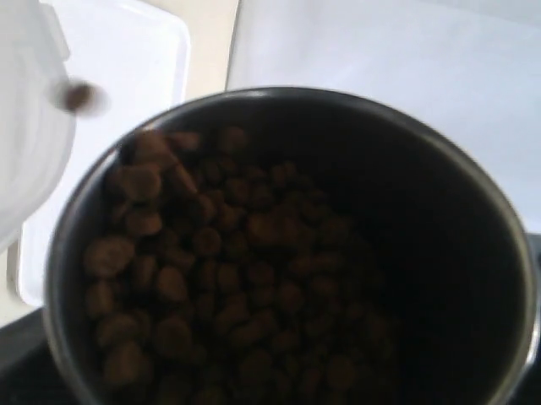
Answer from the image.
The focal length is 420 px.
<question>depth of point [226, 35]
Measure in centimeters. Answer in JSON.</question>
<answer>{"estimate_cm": 60.7}</answer>
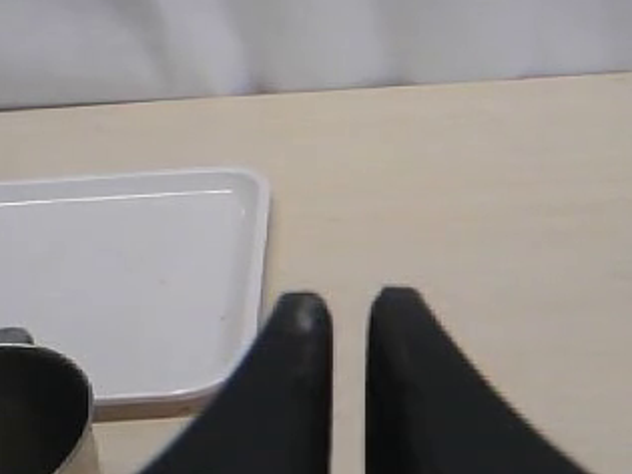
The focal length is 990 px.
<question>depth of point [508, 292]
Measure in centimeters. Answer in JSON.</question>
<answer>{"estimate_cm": 50.6}</answer>
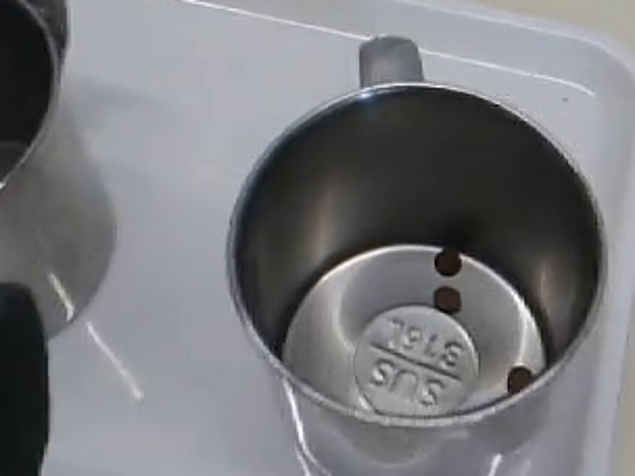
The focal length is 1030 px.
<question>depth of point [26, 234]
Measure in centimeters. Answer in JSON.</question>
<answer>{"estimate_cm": 28.3}</answer>
